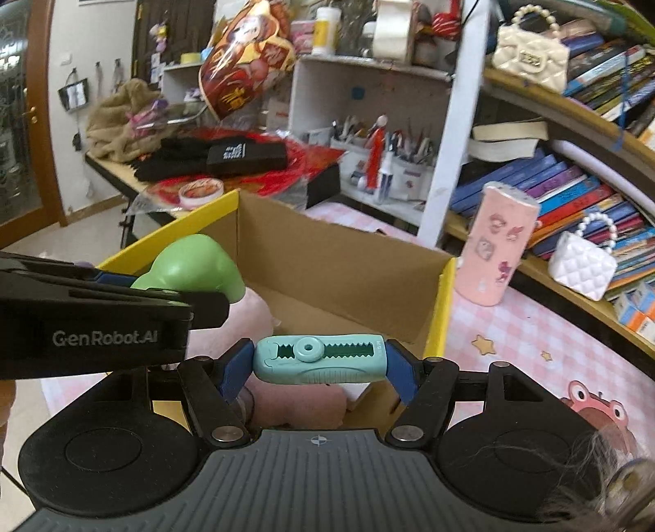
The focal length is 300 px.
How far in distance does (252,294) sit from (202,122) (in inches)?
24.25

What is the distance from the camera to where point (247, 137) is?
0.63 m

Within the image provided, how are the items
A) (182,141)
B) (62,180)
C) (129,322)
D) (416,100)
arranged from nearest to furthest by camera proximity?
(129,322) → (182,141) → (416,100) → (62,180)

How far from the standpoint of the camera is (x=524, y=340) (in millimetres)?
343

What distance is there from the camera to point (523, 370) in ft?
0.98

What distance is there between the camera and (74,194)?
1732 mm

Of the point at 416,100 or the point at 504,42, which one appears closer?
the point at 504,42

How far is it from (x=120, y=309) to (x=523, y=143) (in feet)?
1.79

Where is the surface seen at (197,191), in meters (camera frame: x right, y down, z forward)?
(-0.215, -0.145, 0.506)

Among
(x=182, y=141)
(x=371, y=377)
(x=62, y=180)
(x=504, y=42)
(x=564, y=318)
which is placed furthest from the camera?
(x=62, y=180)

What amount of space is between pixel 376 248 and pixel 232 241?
163 millimetres

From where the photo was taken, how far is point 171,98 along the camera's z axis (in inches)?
39.87

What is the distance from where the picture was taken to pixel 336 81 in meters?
0.72

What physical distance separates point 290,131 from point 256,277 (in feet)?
1.59

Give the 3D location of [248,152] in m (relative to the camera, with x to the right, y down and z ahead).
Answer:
(-0.133, -0.233, 0.551)

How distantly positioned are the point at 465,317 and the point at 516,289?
0.613 ft

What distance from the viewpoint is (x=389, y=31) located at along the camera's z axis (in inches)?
13.88

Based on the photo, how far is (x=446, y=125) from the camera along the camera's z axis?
1.368ft

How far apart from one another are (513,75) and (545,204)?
0.23 m

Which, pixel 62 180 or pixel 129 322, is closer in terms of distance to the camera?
pixel 129 322

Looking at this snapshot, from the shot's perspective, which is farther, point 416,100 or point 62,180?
point 62,180

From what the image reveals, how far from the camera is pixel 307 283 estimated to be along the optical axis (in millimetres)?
336

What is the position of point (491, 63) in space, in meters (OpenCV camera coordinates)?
(0.274, -0.329, 0.339)
